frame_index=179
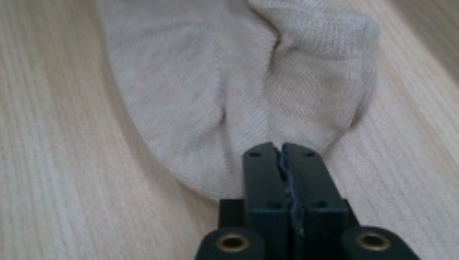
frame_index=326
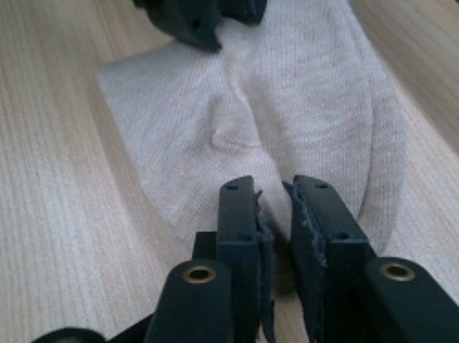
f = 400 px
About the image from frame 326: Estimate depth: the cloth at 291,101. It's about 0.100 m away.
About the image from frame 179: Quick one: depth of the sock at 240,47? About 0.120 m.
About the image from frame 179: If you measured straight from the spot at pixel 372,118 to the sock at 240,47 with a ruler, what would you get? Approximately 0.046 m.
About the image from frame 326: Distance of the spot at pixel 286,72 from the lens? I'd estimate 0.103 m.
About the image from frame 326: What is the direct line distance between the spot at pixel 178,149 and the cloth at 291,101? About 0.031 m, straight-line.
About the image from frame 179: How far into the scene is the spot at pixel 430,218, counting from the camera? Around 0.108 m.
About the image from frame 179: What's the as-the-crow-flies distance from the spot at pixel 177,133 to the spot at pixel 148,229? About 0.027 m, straight-line.
